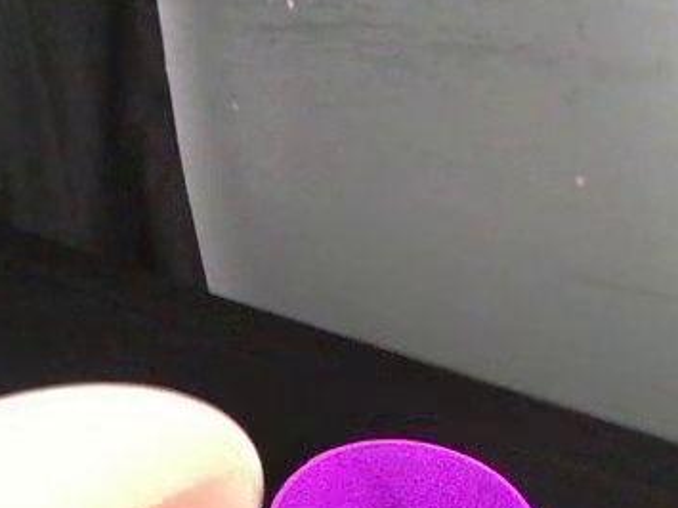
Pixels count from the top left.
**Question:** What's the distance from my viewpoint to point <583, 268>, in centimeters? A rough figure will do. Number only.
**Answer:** 69

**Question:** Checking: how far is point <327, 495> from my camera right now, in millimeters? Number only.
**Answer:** 155

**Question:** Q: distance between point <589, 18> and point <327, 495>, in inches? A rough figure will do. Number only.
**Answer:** 22

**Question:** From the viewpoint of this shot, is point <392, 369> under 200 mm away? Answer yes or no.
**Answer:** No

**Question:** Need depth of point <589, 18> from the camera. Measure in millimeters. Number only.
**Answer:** 625

